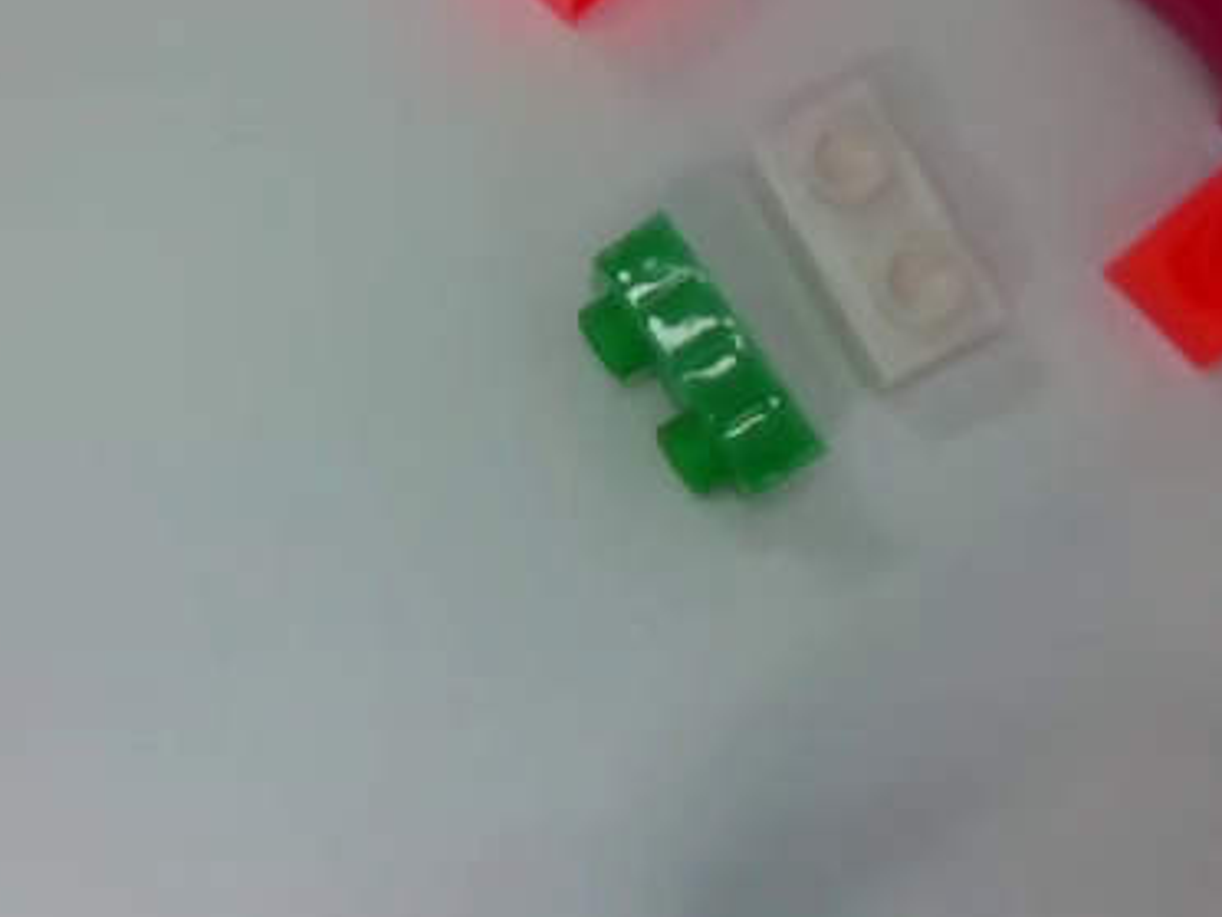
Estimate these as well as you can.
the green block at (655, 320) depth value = 0.217m
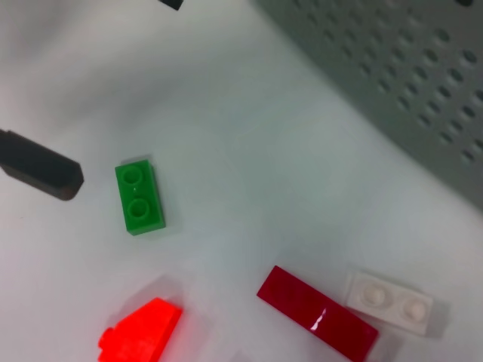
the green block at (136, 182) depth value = 0.204m
